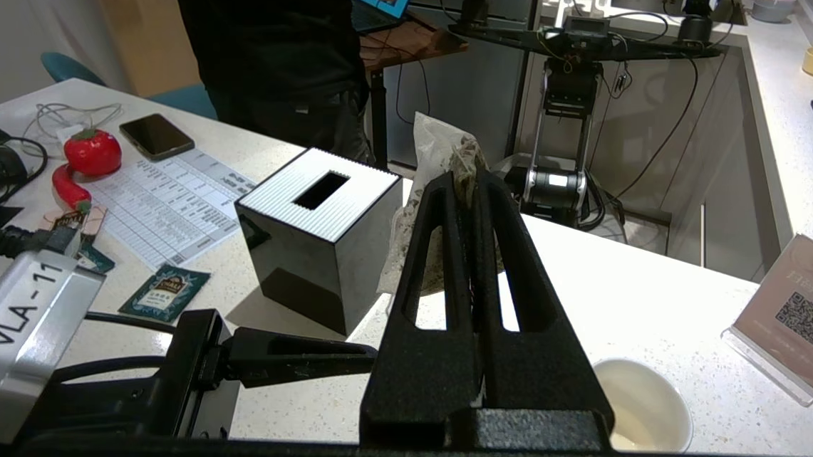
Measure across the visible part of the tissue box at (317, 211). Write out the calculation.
True span ≈ 19.4 cm
Edges: (287, 306), (336, 156)
Span in pixels = sqrt((336 - 287)^2 + (306 - 156)^2) = 158 px
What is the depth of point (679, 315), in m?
0.554
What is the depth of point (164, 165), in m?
0.810
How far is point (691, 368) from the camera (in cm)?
49.9
